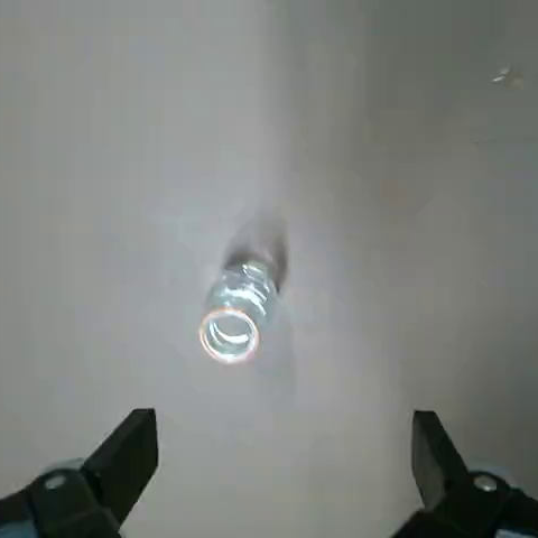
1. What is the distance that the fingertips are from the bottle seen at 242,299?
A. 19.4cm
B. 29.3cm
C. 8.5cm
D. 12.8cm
A
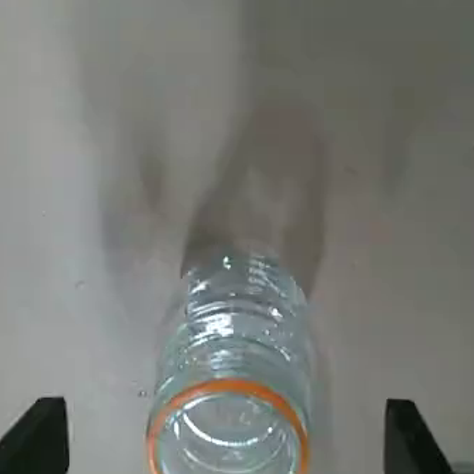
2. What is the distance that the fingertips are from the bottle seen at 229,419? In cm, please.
0.4cm
